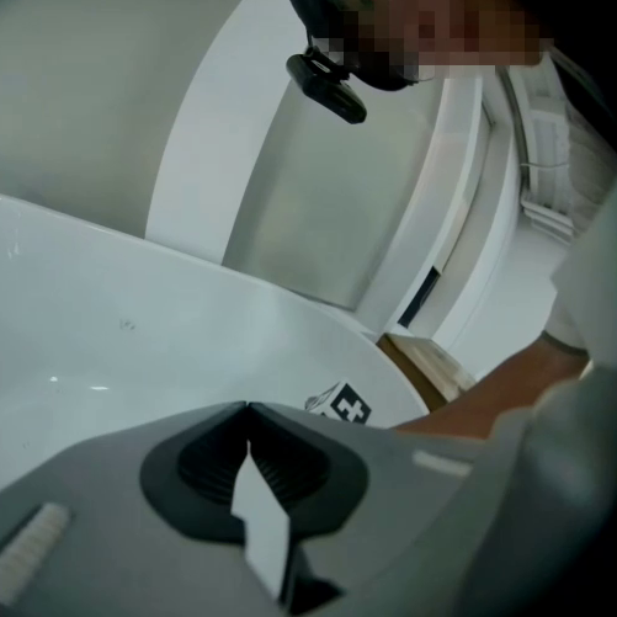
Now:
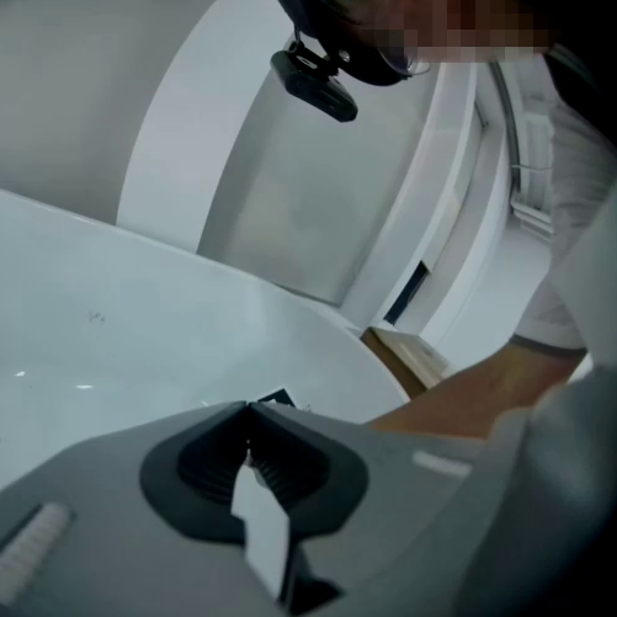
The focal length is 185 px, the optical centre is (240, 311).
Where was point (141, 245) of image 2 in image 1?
[169, 257]
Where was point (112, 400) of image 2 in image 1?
[138, 404]
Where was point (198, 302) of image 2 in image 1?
[224, 310]
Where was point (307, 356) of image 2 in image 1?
[326, 361]
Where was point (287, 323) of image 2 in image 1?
[307, 329]
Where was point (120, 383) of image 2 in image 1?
[145, 388]
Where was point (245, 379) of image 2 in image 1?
[266, 384]
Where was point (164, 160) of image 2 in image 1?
[191, 175]
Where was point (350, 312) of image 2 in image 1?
[365, 316]
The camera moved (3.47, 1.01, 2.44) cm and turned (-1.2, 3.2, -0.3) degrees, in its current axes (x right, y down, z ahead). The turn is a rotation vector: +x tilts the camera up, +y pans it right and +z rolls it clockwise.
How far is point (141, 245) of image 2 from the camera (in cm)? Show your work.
Same point in image 1: (169, 257)
Lens distortion: too large to triangulate
Estimated depth ≈ 37.3 cm
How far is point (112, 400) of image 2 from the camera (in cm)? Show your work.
Same point in image 1: (138, 404)
Lens distortion: too large to triangulate
Estimated depth ≈ 43.1 cm
